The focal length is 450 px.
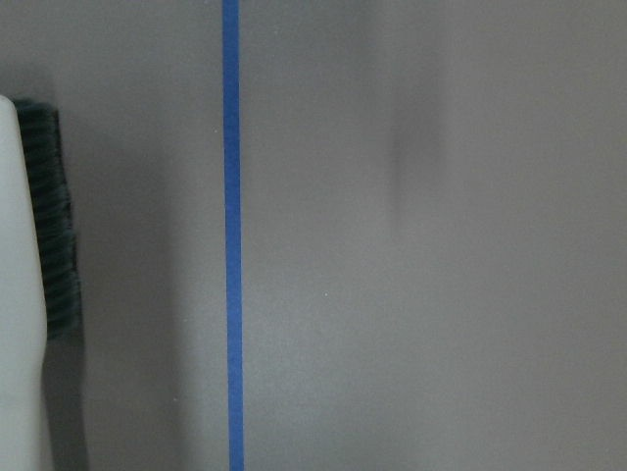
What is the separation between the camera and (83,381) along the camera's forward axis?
30.2 centimetres

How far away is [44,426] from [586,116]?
0.419 m

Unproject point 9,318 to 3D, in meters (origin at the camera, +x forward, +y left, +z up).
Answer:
(0.239, 0.161, -0.045)

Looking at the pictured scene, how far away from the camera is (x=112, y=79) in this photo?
0.904 ft

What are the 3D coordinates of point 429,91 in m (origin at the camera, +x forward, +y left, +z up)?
(0.291, -0.074, 0.091)

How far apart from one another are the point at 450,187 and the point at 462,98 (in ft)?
0.190

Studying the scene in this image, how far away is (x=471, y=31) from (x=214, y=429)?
1.033 feet

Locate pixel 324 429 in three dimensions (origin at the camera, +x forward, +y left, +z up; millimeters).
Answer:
(319, -8, -138)

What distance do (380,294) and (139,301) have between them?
160 mm

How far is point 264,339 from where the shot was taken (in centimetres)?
30.7

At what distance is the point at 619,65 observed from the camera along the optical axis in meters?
0.297

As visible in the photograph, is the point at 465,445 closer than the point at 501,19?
No

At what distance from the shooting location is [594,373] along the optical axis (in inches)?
12.94

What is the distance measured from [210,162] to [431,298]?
0.570 ft

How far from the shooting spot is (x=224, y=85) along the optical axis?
281 mm

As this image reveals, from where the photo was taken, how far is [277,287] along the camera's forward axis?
0.302 metres

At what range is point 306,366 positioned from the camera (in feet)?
1.023

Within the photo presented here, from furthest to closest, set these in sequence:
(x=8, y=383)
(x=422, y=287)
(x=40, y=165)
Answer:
1. (x=422, y=287)
2. (x=40, y=165)
3. (x=8, y=383)

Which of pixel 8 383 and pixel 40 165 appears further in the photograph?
pixel 40 165

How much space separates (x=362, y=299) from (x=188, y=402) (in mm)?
139

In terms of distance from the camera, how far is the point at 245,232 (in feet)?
0.968

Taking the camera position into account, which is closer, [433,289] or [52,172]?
[52,172]

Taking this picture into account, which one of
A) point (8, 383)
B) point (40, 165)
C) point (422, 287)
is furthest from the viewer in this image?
point (422, 287)
